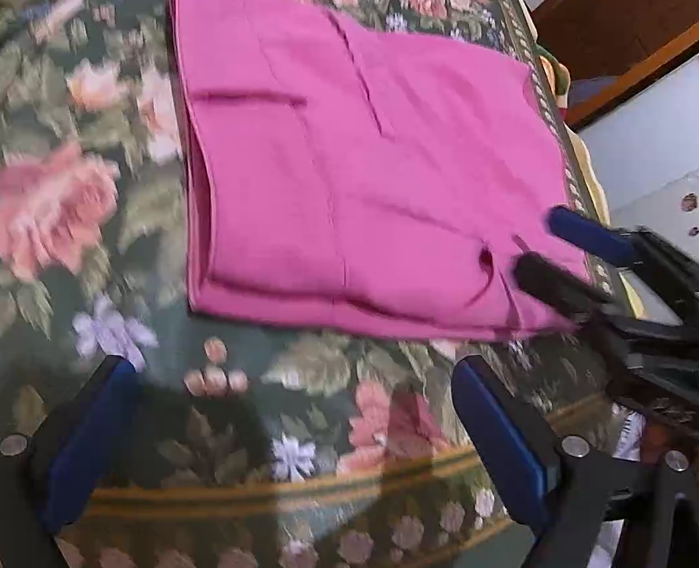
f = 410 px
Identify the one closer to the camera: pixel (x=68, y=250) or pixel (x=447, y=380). pixel (x=68, y=250)
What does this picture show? A folded pink cloth lies on a dark green floral surface, with black and blue gripper fingers reaching in from the edges.
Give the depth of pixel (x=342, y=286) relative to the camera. 140 mm
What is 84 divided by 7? 84 divided by 7 is 12.
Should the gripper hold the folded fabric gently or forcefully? Gently
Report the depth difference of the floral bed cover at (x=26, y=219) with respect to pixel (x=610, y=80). -1281 mm
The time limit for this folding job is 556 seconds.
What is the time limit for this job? The time limit is 556 seconds.
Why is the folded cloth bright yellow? It isn't yellow; it's pink.
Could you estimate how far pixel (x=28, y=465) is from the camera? 56 mm
